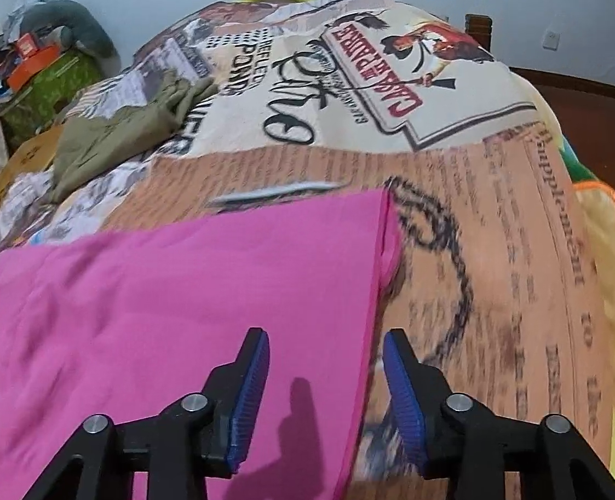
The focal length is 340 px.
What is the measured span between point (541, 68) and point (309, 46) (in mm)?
1485

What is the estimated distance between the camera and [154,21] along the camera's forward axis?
1.21 metres

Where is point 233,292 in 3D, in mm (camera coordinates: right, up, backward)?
(-42, -24, -184)

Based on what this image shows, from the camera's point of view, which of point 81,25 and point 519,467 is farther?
point 81,25

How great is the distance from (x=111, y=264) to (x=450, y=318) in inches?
8.81

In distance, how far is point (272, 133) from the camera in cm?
32.4

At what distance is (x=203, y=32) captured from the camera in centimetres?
55.8

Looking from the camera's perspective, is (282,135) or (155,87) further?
(155,87)

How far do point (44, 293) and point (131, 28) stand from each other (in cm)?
165.6

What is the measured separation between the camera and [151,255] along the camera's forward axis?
0.699 ft

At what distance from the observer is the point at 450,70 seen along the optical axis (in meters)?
0.32

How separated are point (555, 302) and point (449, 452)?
17.5cm

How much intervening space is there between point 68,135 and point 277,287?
1.794 feet

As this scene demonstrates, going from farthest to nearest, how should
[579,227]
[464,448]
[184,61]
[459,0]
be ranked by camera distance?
1. [459,0]
2. [184,61]
3. [579,227]
4. [464,448]

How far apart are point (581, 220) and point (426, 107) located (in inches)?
7.40

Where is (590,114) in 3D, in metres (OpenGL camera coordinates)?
(1.342, 0.664, -1.095)

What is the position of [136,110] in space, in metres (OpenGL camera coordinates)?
(-0.279, 0.225, -0.464)

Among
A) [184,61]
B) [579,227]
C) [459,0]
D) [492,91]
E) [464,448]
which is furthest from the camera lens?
[459,0]

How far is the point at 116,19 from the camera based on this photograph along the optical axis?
1173 mm

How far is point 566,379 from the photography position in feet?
0.49

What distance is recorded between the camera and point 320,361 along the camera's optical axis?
15.5 centimetres

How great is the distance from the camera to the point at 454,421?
67mm

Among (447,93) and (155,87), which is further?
(155,87)
